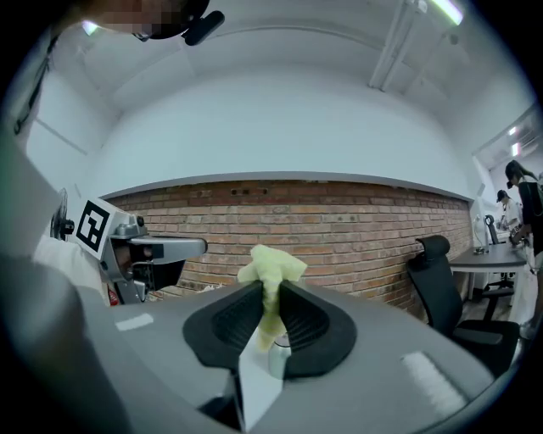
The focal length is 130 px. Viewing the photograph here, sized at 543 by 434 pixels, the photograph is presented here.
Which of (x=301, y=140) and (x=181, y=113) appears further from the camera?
(x=181, y=113)

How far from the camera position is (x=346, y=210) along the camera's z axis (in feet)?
2.383

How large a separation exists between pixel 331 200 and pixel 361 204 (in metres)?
0.212

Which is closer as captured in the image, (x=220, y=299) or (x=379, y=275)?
(x=220, y=299)

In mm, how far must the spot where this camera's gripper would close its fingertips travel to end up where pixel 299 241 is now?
624

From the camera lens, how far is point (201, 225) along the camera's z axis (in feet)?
2.457

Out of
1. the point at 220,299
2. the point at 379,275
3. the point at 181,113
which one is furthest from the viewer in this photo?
the point at 181,113

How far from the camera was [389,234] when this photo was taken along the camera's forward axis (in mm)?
681

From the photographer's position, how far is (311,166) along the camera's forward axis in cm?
64.6

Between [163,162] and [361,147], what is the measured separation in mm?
1349

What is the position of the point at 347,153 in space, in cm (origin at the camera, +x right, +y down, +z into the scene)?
(46.3, -39.1, 66.2)

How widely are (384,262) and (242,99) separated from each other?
1.596 m

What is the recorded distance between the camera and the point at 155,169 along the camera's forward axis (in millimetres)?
704

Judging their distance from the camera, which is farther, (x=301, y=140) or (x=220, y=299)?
(x=301, y=140)

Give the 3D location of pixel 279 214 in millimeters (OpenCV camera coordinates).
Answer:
(51, -20, 741)

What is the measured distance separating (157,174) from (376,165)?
144.3cm

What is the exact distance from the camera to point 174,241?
0.490ft

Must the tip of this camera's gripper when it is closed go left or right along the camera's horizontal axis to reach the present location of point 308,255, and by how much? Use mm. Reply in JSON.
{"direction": "right", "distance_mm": 216}

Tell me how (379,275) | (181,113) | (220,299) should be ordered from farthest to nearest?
(181,113) > (379,275) > (220,299)

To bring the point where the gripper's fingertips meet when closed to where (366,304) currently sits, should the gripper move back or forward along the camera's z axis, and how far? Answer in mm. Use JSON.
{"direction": "back", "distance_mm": 55}

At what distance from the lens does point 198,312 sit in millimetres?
50

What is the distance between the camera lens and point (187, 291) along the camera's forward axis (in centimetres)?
66.3

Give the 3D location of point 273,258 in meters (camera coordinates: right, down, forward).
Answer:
(0.003, 0.037, 0.112)

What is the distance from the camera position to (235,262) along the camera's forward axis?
0.694 metres

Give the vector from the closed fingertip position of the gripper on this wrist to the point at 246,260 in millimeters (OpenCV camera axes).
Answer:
(-129, 189, 588)

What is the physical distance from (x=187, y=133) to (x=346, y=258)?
1.372 m

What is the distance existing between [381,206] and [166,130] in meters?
1.782
